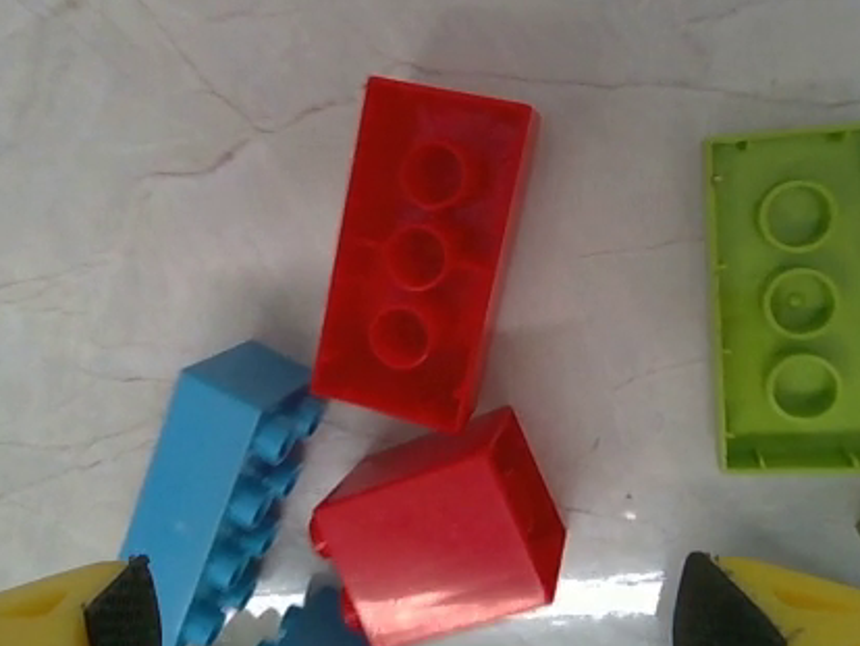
Query: If the longer red lego located at 441,154 stays put and the blue brick located at 225,468 is nudged sideways toward it, is the blue brick located at 225,468 nudged right or left?
Result: Right
Query: From the camera's angle, does the blue brick located at 225,468 head right if it's pushed away from the small red lego located at 441,534?
Result: No
Query: If the photo were rotated 90 degrees clockwise, which would be further right: the blue brick located at 225,468 or the longer red lego located at 441,154?
Result: The longer red lego
Query: Reading the image line by line, starting at the top like a page of text, which of the small red lego located at 441,534 or the longer red lego located at 441,154 comes later?
Result: The small red lego
